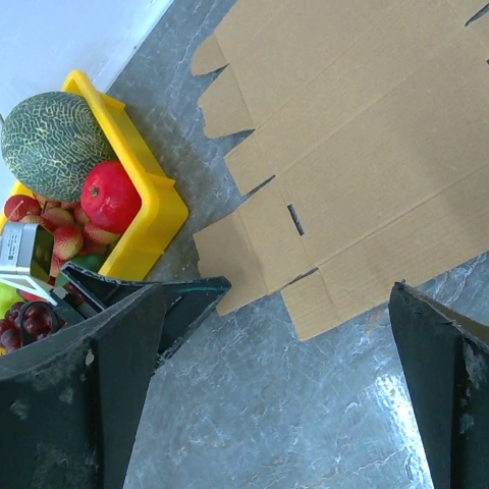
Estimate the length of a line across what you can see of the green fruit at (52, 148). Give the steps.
Real span: about 9.8 cm
Opposite edges: (12, 171), (97, 124)
Apparent span = sqrt((97 - 12)^2 + (171 - 124)^2) = 97 px
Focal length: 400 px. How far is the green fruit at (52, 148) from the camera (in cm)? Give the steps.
Distance from the camera = focal length * real span / apparent span = 400 * 9.8 / 97 = 40.4 cm
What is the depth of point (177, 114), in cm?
43.9
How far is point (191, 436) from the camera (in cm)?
38.6
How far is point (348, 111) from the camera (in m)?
0.314
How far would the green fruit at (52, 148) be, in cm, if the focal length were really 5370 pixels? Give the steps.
Distance from the camera = focal length * real span / apparent span = 5370 * 9.8 / 97 = 542.5 cm
